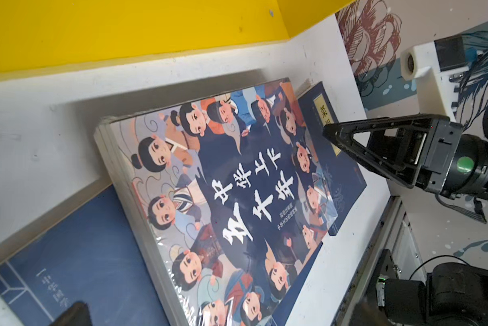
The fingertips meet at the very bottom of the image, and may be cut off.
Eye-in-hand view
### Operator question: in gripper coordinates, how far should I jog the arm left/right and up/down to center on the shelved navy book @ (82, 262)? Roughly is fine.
left by 8 centimetres, down by 4 centimetres

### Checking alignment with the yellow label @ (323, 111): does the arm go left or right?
right

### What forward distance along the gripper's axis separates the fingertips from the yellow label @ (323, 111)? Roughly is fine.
35 centimetres

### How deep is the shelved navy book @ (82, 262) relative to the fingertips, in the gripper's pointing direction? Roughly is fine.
6 centimetres

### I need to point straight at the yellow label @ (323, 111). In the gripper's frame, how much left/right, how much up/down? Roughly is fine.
right by 17 centimetres, down by 4 centimetres

